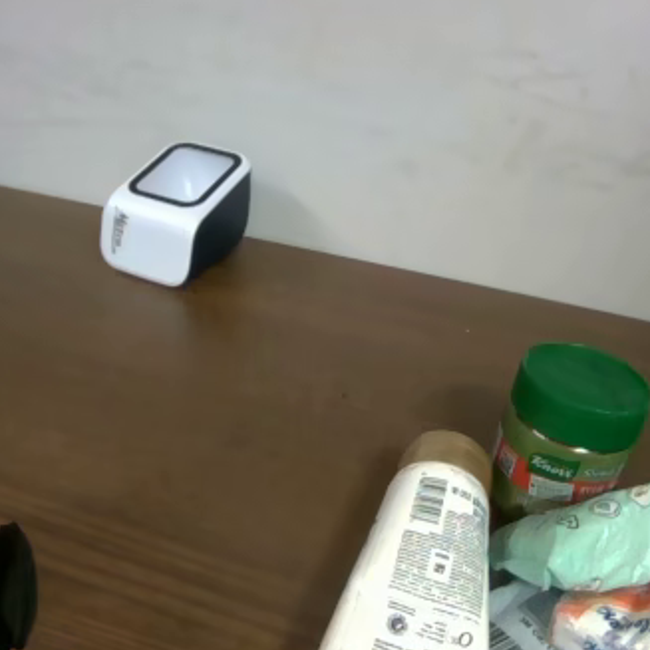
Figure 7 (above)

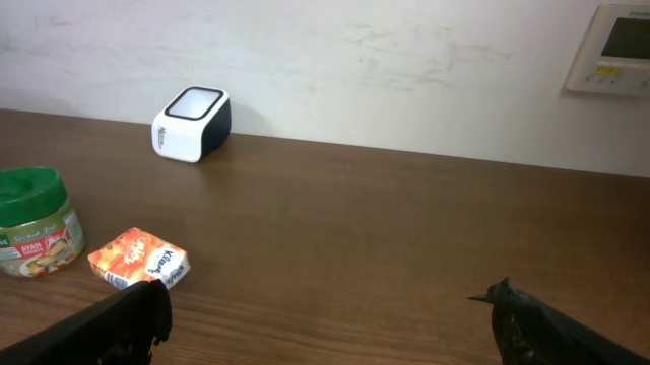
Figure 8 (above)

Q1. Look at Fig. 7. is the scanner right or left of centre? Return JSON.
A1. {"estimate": "left"}

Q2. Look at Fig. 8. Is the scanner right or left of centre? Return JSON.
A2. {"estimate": "left"}

